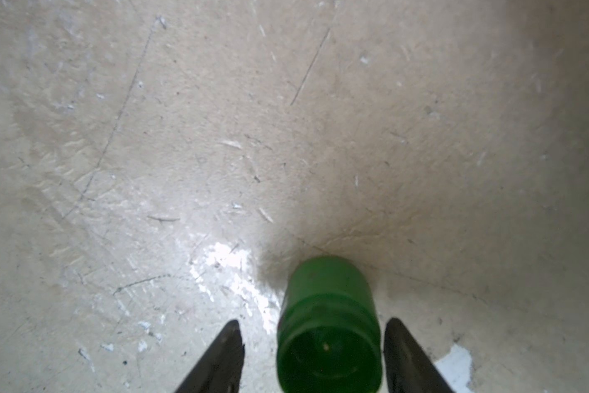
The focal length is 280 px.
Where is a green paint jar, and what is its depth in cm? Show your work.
Pixel: (322, 297)
Endpoints: (277, 336), (380, 336)
Size in the image = 380 - 277 = 103 px
Real size ≈ 2.9 cm
Distance = focal length · real size / size in the image = 280 · 2.9 / 103 = 7.9 cm
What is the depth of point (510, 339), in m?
0.11
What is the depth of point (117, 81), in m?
0.10
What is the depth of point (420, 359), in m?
0.07
